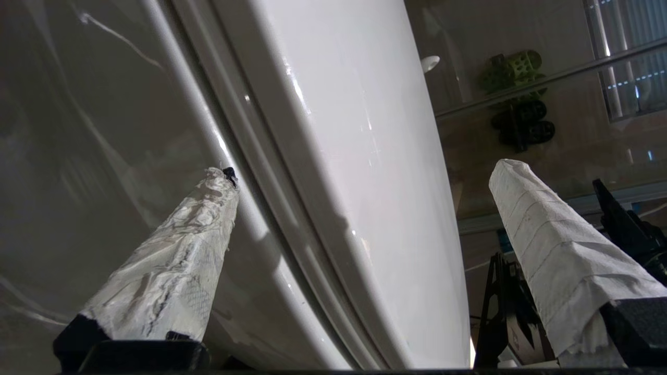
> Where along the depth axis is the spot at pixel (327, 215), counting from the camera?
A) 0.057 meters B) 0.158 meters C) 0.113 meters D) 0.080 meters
B
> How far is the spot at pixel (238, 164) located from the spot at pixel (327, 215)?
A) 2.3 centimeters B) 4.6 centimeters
B
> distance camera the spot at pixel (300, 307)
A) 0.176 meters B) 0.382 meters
A
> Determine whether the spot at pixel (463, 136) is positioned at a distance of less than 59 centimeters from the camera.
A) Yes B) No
B
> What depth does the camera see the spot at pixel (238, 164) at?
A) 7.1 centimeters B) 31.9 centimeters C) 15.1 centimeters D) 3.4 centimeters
C
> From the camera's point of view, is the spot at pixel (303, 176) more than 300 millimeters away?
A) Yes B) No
B
